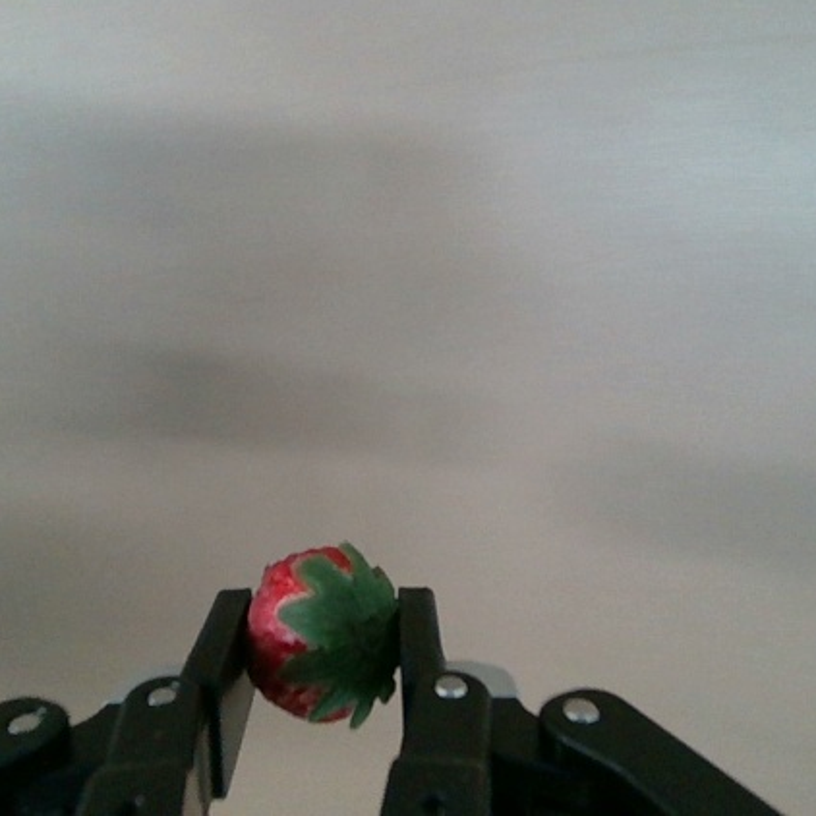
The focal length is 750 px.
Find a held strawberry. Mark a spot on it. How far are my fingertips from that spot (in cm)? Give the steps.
Where the fingertips would meet: at (324, 627), depth ≈ 16.4 cm
Held strawberry: at (321, 635), depth ≈ 13.6 cm
Forward = object depth - fingertip depth = 13.6 - 16.4 = -2.8 cm
Right of the fingertips ≈ 0.1 cm
Down from the fingertips ≈ -0.9 cm
Distance = √(forward² + right² + down²) = √((-2.8)² + 0.1² + (-0.9)²) = 2.9 cm
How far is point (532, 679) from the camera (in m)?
0.31
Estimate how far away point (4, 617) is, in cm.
33.3
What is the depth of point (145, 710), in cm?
11.2
